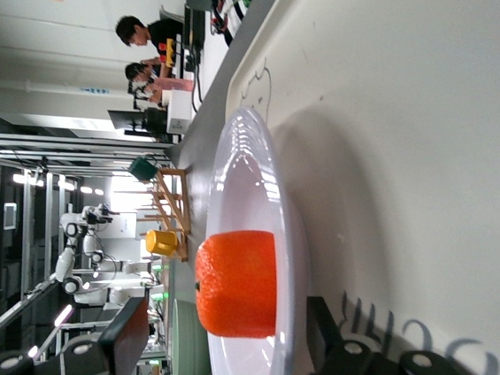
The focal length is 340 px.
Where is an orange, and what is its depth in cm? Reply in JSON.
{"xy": [237, 283], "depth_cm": 18.5}
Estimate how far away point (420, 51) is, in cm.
11.7
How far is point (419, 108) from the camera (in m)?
0.116
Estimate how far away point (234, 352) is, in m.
0.257
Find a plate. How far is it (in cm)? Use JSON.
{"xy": [249, 182], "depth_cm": 27.7}
